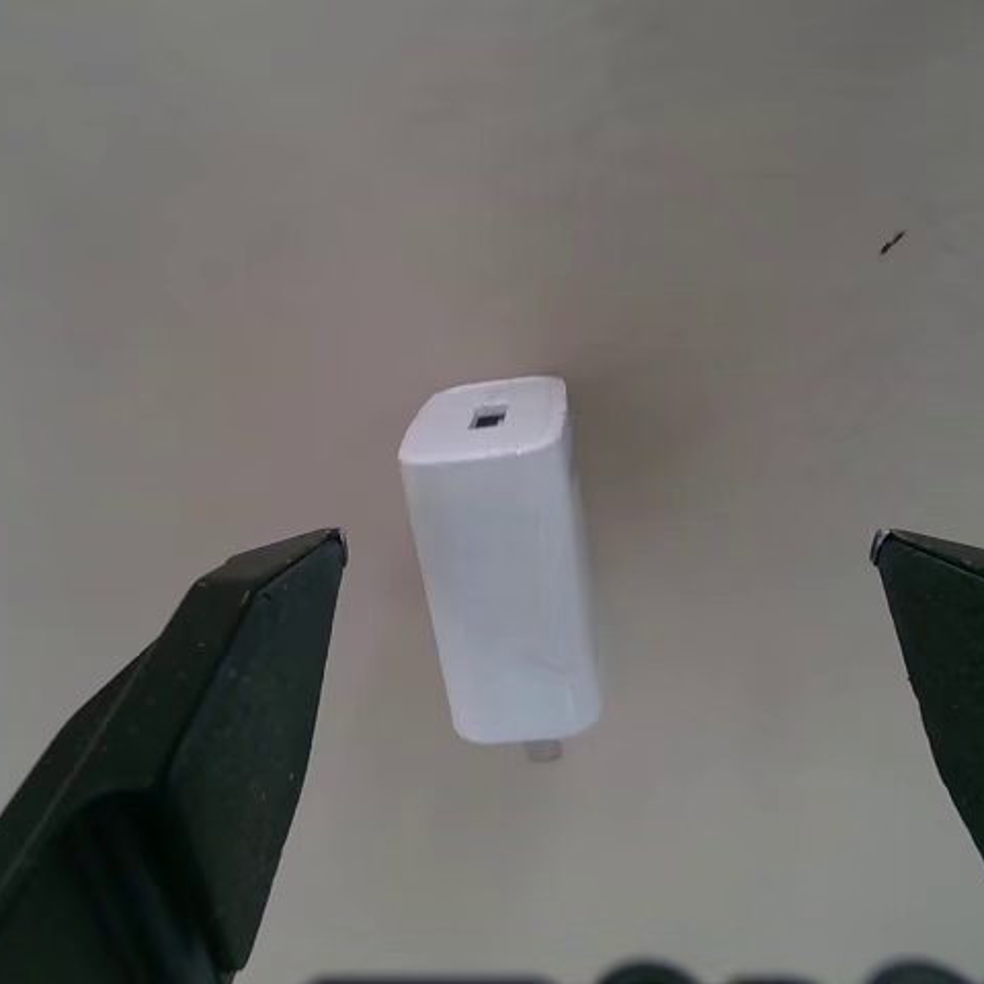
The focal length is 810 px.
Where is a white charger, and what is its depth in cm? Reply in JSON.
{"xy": [484, 449], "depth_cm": 10.3}
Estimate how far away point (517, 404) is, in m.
0.116
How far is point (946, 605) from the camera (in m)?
0.086
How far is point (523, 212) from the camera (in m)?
0.119
